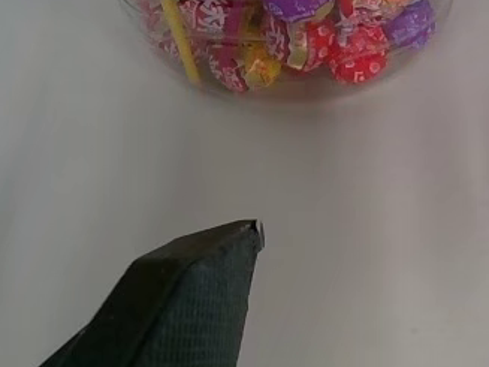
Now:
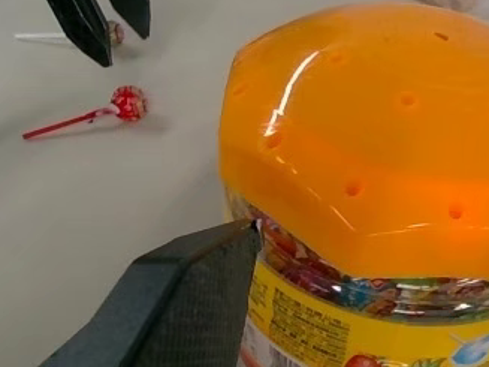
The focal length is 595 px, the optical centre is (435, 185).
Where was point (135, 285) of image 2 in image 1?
on the gripper
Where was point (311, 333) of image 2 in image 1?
out of view
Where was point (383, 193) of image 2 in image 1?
out of view
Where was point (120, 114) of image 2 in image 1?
out of view
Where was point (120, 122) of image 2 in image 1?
out of view
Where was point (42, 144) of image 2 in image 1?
out of view
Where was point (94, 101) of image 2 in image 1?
out of view
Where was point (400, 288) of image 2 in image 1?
out of view
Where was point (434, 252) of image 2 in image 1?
out of view
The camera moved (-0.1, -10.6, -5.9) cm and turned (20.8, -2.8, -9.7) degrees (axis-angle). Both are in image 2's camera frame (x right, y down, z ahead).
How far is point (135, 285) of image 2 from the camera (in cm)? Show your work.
Match in image 1: it moves with the camera, so can't triangulate
Estimated depth ≈ 7.0 cm
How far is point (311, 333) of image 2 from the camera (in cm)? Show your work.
Match in image 1: out of view, so can't triangulate
Estimated depth ≈ 19.3 cm
